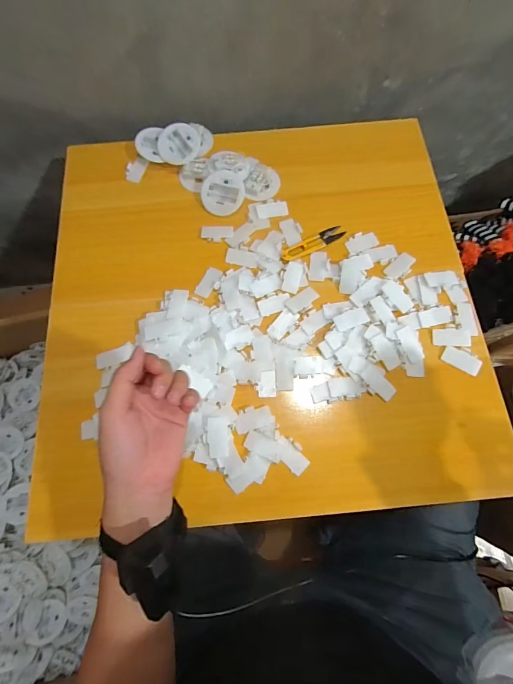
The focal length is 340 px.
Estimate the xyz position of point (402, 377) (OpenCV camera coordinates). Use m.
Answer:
(0.192, 0.046, 0.441)

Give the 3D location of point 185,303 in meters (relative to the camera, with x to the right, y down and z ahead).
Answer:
(-0.100, -0.054, 0.473)

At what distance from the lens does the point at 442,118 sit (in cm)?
64.1

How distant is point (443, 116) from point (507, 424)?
57.5 cm

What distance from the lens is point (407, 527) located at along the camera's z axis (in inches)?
16.82

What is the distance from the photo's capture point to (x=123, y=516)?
0.896 feet

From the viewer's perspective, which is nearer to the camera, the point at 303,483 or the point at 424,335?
the point at 303,483

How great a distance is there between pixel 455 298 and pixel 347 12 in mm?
428

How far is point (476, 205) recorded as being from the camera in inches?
36.93

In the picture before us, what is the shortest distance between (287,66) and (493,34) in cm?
31.6

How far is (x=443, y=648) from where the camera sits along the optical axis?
0.389m

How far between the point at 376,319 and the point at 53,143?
0.682 meters

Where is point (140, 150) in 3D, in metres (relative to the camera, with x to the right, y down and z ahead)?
(-0.185, -0.305, 0.538)

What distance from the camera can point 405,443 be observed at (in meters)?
0.418

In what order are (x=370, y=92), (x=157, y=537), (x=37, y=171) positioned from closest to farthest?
(x=157, y=537), (x=370, y=92), (x=37, y=171)

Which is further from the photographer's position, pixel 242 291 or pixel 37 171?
pixel 37 171

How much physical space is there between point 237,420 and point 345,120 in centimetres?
58.7

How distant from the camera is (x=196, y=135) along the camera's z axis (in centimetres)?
53.8

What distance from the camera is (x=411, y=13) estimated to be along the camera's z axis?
1.562ft

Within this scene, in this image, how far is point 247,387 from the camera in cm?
43.8

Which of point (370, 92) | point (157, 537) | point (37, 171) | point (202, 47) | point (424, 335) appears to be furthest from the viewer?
point (37, 171)

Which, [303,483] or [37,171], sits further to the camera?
[37,171]

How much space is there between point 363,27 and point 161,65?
1.013 feet
